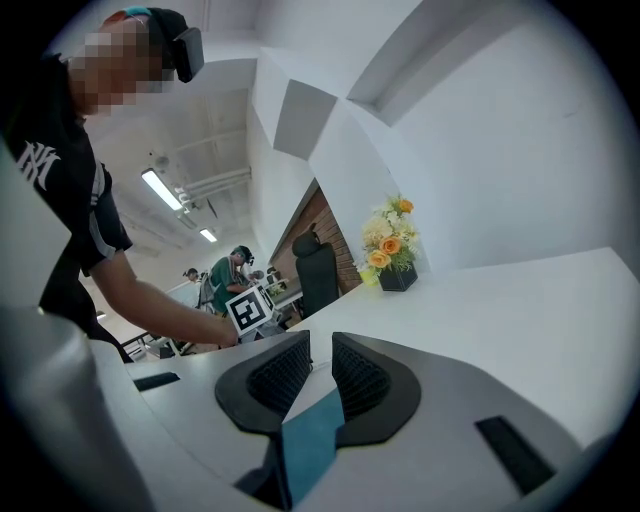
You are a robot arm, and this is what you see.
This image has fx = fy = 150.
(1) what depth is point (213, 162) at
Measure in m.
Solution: 2.035 m
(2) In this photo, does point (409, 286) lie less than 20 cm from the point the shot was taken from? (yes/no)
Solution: no
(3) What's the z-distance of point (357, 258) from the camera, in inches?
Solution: 30.9 in
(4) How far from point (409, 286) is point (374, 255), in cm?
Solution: 22.5 cm
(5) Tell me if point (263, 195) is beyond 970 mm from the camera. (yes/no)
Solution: yes
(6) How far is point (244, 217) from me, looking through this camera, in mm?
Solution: 4294 mm
